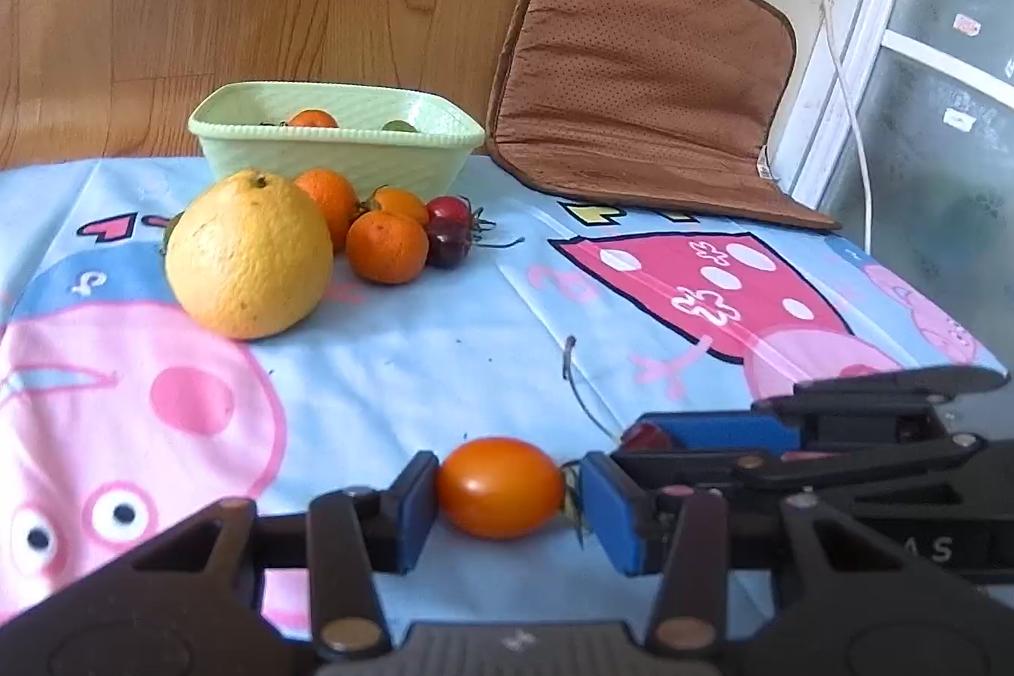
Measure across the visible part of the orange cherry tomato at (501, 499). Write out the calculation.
True size: about 2.8 cm
Endpoints: (501, 437), (501, 540)
Size in pixels = 540 - 437 = 103 px
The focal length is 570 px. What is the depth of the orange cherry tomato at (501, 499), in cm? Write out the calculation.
Distance from the camera = focal length * true size / size in pixels = 570 * 2.8 / 103 = 15.5 cm
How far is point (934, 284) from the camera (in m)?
0.538
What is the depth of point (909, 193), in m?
0.552
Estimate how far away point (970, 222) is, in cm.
48.1
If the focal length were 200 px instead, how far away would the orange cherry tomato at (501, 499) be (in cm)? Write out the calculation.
Distance from the camera = focal length * true size / size in pixels = 200 * 2.8 / 103 = 5.4 cm
